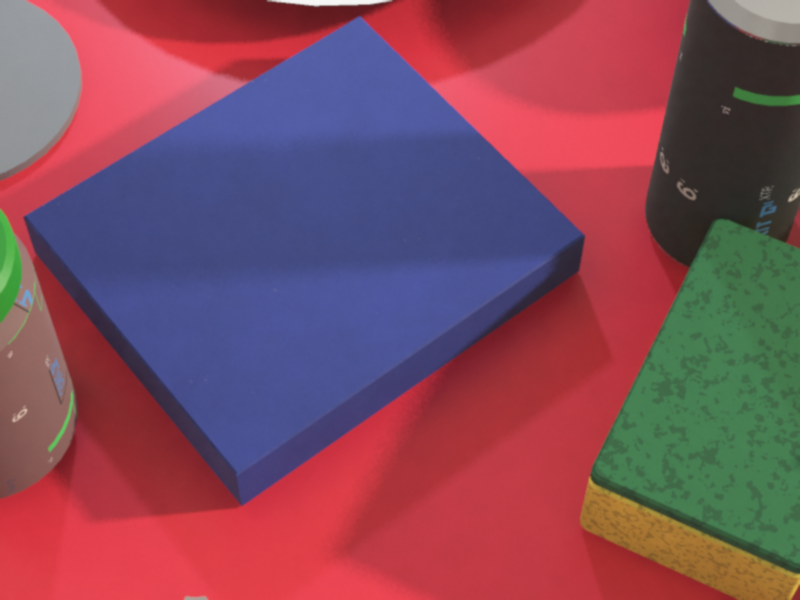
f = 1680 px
Query: How far does the box at column 303, row 253 lie from the point of view of this shot, in mm? Tell me briefly.
Result: Roughly 579 mm from the viewpoint.
Query: How far is the spot at pixel column 235, row 225 from where the picture was taken, in mm? Tell me briefly.
Result: Roughly 585 mm.
Query: How far away does the spot at pixel column 7, row 367 sit from the point where this was shot, in mm? Tell me briefly.
Result: Approximately 495 mm.
